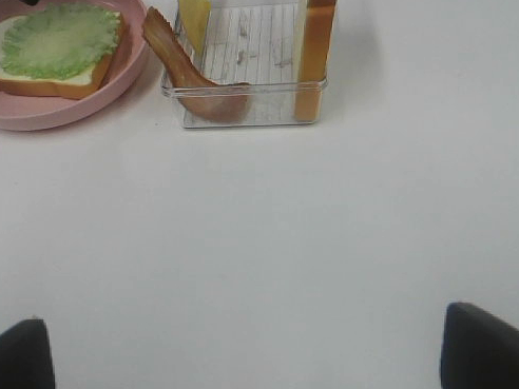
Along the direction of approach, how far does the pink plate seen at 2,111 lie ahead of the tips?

~39.0cm

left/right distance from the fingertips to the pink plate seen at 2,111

Left by 20.8cm

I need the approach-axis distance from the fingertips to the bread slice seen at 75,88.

~38.0cm

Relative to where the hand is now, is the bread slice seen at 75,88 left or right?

Left

